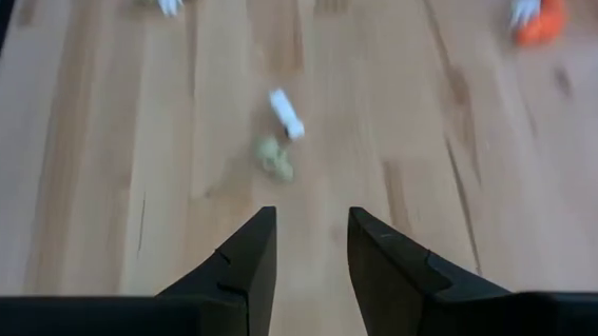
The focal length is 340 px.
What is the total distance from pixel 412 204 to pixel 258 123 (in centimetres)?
11.8

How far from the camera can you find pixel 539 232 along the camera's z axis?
0.670ft

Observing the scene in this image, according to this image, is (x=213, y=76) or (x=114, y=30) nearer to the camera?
(x=213, y=76)

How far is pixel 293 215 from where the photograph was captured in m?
0.22

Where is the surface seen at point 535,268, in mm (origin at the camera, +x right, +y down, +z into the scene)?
(134, 57, 198)

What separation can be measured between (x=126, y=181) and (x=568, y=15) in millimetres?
341

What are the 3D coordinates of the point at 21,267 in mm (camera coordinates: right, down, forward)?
(-193, 69, 229)

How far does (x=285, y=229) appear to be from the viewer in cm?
22.0

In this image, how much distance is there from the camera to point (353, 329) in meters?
0.20

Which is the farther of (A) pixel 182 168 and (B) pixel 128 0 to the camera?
(B) pixel 128 0

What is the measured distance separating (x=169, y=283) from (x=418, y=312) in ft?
0.63

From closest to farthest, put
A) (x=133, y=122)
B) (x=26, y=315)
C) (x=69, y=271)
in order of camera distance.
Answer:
(x=26, y=315) → (x=69, y=271) → (x=133, y=122)

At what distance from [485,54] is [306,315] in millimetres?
217

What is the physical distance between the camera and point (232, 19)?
28.5 cm

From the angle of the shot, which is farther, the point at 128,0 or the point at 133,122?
the point at 128,0

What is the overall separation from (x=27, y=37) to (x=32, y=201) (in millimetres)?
166

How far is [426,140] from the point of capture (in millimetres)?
231

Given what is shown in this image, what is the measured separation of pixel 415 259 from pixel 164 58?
27.0 cm

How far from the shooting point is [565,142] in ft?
0.72

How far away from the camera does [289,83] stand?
257mm

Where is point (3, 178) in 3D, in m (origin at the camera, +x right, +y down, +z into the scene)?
(-0.230, 0.008, 0.255)

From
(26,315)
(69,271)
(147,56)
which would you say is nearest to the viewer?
(26,315)

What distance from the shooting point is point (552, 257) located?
0.653ft
